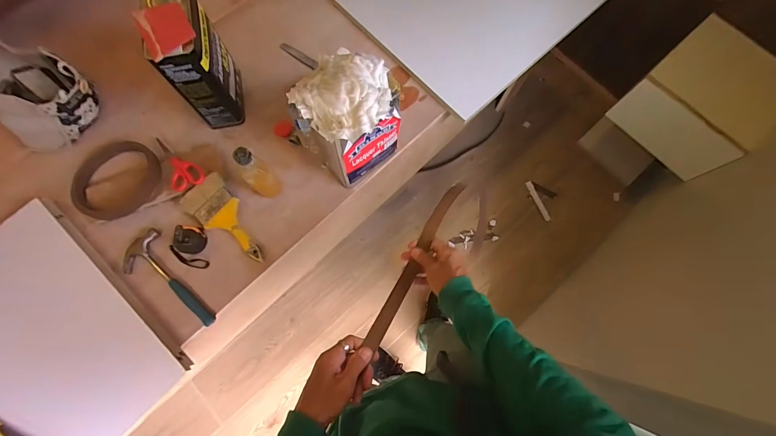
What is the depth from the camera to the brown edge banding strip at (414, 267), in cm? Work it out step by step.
Edges: (457, 183), (370, 348)
True size across the line of sight ~ 29.8 cm
Apparent size = sqrt((457 - 370)**2 + (348 - 183)**2) = 187 px
Focal length ~ 350 px
Depth = focal length * true size / apparent size = 350 * 29.8 / 187 = 55.8 cm
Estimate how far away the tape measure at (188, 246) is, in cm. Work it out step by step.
Edges: (191, 226), (191, 267)
True size across the line of sight ~ 8.8 cm
Apparent size = 267 - 226 = 41 px
Depth = focal length * true size / apparent size = 350 * 8.8 / 41 = 75.1 cm
